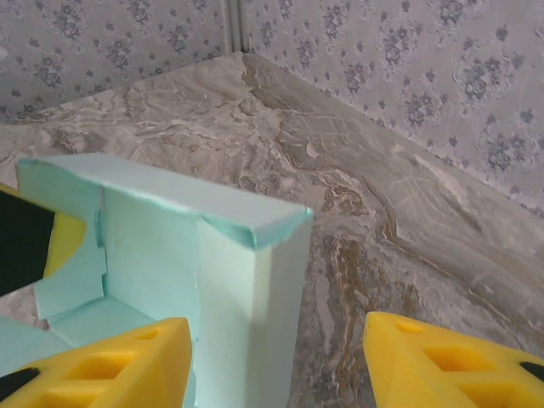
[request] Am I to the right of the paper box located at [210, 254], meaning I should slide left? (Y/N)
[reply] Y
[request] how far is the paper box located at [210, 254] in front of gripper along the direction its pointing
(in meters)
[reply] 0.025 m ahead.
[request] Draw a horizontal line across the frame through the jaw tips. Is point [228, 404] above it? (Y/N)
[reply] N.
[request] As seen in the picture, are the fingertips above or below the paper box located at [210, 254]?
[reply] In the picture, the fingertips are below the paper box located at [210, 254].
